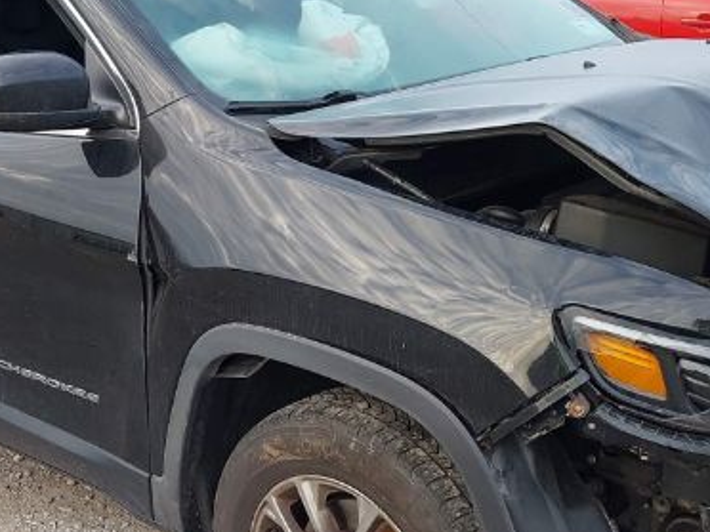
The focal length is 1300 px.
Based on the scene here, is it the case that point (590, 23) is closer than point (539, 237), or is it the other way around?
point (539, 237)

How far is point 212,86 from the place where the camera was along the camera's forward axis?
9.78 ft

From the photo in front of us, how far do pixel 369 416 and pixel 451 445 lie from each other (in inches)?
10.3

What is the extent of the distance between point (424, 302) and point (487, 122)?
373mm

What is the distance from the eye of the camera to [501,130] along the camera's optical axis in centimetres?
250

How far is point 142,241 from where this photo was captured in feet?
9.56

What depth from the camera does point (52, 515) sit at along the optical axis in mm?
4013

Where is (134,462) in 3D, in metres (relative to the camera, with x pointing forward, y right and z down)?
(3.10, -0.53, 0.47)

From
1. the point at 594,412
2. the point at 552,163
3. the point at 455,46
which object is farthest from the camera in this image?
the point at 455,46

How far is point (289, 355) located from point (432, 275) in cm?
39

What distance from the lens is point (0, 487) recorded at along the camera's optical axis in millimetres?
4211

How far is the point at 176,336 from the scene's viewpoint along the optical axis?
2.88 metres

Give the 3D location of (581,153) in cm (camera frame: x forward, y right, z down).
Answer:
(245, 42, -21)

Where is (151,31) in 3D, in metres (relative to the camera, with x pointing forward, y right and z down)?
(3.06, -0.47, -0.55)

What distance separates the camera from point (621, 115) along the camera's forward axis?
101 inches

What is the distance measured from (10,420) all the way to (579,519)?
1633mm

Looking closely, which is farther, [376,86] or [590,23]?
[590,23]

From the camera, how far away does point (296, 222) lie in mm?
2664

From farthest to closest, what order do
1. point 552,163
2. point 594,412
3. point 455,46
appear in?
point 455,46
point 552,163
point 594,412

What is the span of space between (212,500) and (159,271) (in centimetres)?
58

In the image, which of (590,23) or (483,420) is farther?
(590,23)

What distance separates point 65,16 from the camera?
10.3ft

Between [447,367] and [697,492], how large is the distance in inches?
19.9
